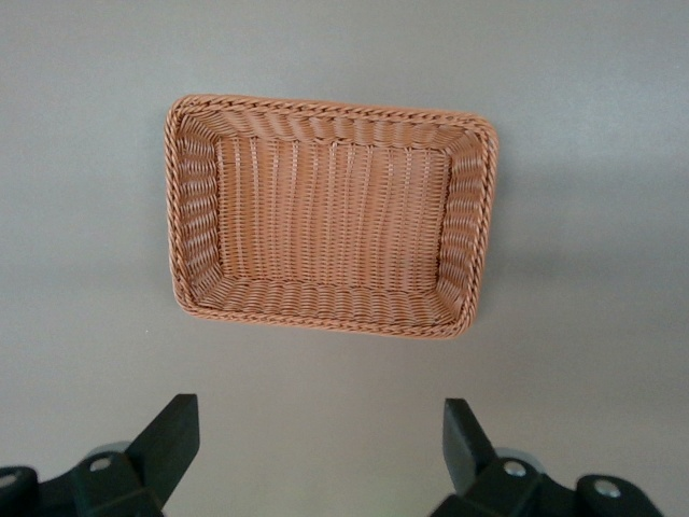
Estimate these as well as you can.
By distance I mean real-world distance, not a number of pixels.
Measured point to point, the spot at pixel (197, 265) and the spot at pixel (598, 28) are 51.5cm apart.
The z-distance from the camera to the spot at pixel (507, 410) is 56.4cm.
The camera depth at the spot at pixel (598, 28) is 44.2cm.
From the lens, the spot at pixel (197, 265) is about 49.2cm away.
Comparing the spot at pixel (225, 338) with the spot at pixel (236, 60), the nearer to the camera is the spot at pixel (236, 60).
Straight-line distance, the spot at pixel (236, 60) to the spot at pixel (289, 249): 22.2cm.
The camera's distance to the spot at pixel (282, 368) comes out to 56.2cm.
